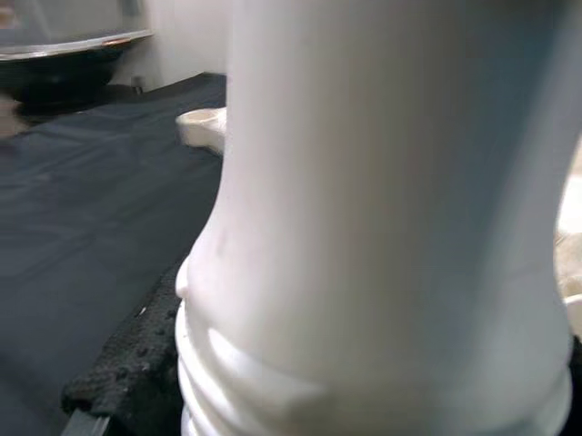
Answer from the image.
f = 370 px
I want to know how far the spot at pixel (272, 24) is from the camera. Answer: It's 2.9 in away.
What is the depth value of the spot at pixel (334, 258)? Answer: I'd say 2.5 in.
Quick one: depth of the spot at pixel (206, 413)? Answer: It's 2.4 in away.
